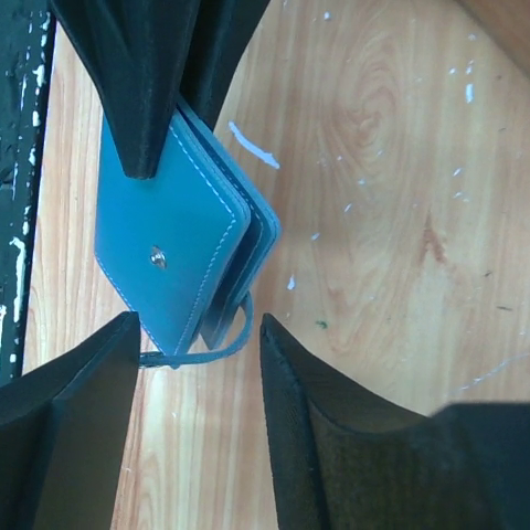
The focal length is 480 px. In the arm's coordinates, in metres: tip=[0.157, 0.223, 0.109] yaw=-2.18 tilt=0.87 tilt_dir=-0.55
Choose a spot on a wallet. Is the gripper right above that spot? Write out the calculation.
Wallet: at (188, 225)
Where the gripper would land: (195, 324)
Gap right in the image ≈ -0.001 m
Gap up in the image ≈ 0.030 m
Image right, in the arm's axes = (cos(yaw), sin(yaw)) = (cos(-2.18), sin(-2.18)) = (-0.572, -0.820)
Image up, in the arm's axes = (-sin(yaw), cos(yaw)) = (0.820, -0.572)
Move = gap right × image right + gap up × image up = -0.001 × (-0.572, -0.820) + 0.030 × (0.820, -0.572) = (0.025, -0.016) m
Target = tip + move = (0.157, 0.223) + (0.025, -0.016) = (0.182, 0.207) m
Distance to move = √(0.025² + (-0.016)²) = 0.030 m
Lined up (within 0.02 m)? 0.030 ≥ 0.02, so no
